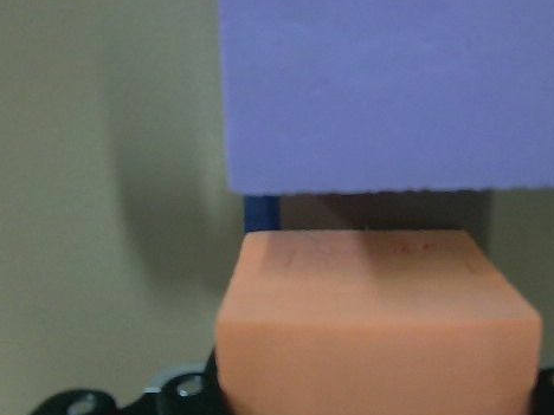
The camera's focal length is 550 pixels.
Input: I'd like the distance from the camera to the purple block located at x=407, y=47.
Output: about 8.7 centimeters
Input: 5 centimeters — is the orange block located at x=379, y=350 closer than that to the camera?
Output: no
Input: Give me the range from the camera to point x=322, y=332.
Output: about 10.5 centimeters
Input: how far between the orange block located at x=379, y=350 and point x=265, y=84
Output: about 5.4 centimeters
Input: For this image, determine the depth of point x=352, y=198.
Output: about 15.2 centimeters
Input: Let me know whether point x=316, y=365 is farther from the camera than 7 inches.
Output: no
